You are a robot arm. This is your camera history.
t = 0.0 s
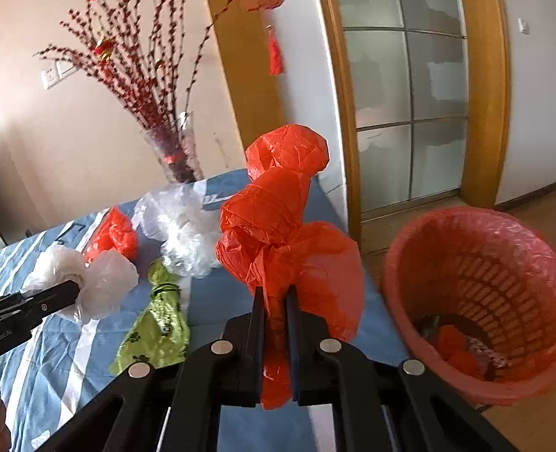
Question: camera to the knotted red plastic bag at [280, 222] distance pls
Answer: 12.3 cm

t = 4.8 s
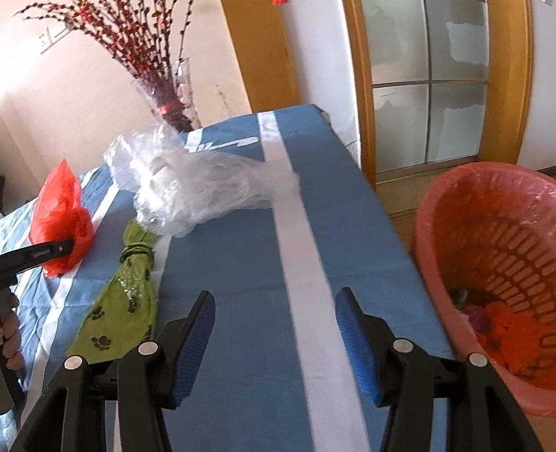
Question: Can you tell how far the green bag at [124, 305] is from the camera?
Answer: 18.7 cm

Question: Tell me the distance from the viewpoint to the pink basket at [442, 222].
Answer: 24.2 cm

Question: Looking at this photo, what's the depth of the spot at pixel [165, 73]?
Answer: 43.6 cm

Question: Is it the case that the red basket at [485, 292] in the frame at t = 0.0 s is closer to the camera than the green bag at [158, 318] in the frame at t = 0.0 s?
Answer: no

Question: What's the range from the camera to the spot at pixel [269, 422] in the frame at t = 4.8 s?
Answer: 11.8 cm

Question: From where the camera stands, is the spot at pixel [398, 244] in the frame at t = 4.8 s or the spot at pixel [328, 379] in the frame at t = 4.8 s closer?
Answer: the spot at pixel [328, 379] in the frame at t = 4.8 s

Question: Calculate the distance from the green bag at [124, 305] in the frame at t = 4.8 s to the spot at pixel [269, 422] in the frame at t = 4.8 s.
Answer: 14.5 cm

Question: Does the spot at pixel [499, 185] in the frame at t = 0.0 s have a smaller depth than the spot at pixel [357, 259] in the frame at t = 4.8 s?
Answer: no

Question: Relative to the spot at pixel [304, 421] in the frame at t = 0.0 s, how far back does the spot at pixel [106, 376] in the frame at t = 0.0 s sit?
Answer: 4.3 cm

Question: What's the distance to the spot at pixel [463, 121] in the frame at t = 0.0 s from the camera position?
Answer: 124.4 cm

